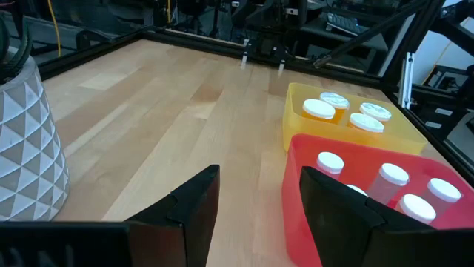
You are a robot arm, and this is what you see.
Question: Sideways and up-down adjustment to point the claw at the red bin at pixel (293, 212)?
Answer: right 3.9 cm, then down 8.4 cm

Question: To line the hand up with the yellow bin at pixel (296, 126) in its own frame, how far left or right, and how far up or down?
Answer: right 6.6 cm, then down 4.2 cm

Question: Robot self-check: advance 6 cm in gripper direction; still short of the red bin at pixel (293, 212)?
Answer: yes

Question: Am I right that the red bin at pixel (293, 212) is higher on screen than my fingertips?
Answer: no

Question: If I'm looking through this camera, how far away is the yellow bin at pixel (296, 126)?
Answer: approx. 32.0 cm

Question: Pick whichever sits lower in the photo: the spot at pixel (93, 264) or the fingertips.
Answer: the spot at pixel (93, 264)

